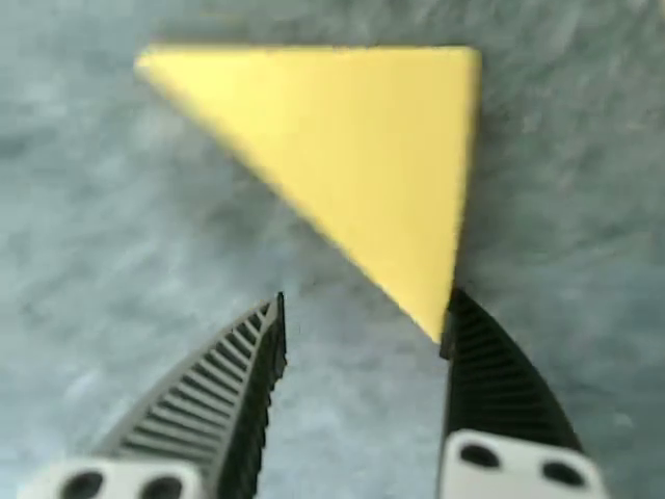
**Ranking the surface at (360, 30) and the surface at (59, 246) by distance from the camera, which comes out farther?**
The surface at (59, 246)

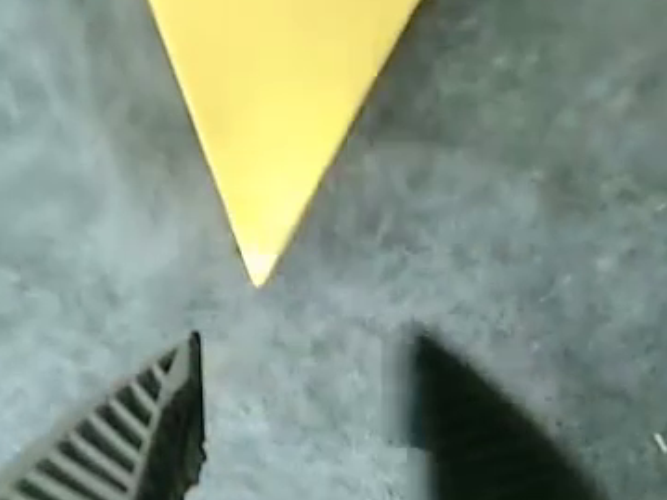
**Ranking the surface at (560, 108) and the surface at (510, 419) by distance from the camera, which comes out farther?**
The surface at (560, 108)

